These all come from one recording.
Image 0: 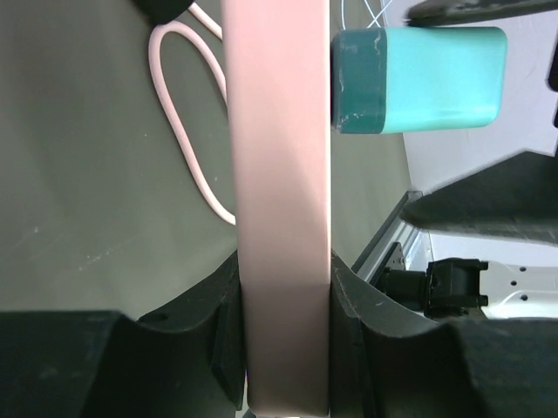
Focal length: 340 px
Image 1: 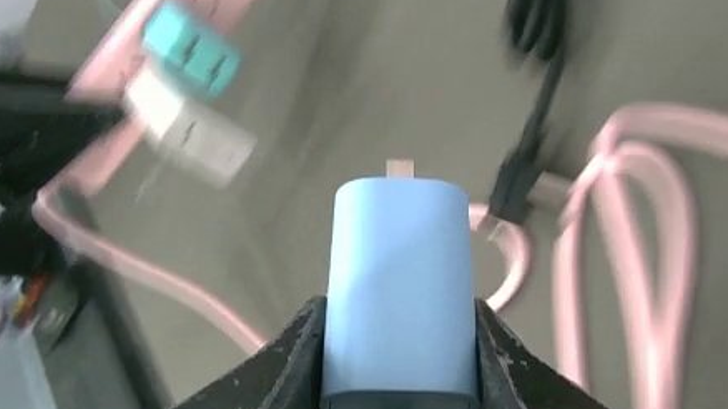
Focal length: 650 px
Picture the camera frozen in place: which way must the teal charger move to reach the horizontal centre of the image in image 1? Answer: Right
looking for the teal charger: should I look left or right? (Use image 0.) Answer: Right
